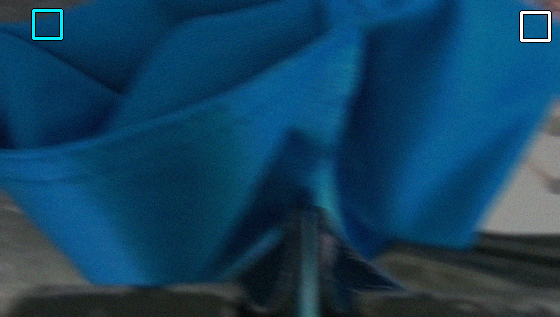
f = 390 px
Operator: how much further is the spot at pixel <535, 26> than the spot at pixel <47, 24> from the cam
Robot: Depth difference is 2.2 centimeters.
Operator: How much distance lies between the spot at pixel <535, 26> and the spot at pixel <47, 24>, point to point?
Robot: About 11.4 centimeters.
